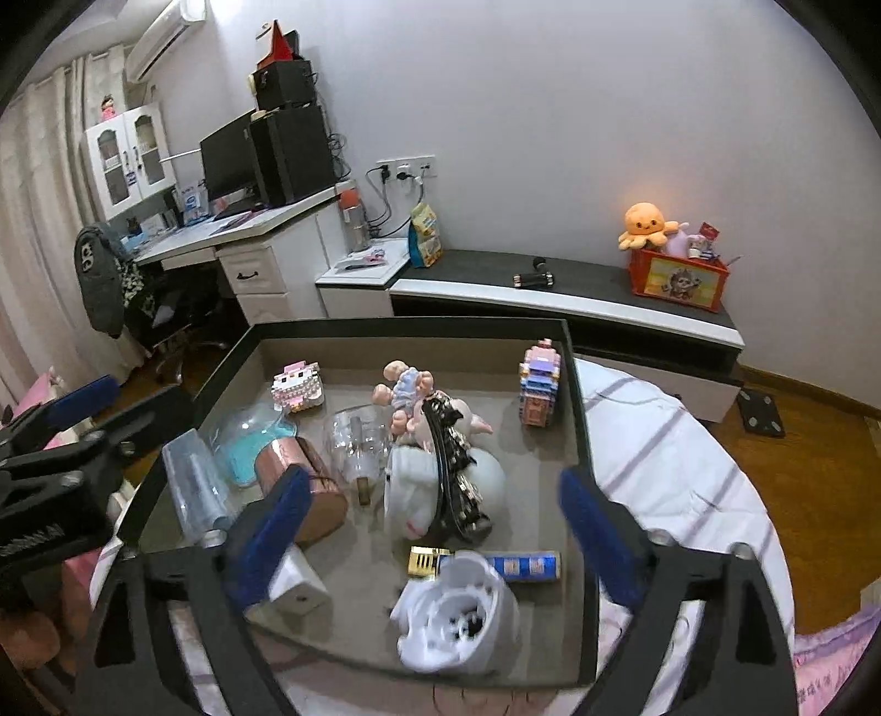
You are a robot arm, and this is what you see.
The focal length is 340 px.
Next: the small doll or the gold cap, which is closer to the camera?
gold cap
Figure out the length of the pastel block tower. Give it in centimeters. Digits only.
5.8
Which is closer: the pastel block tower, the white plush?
white plush
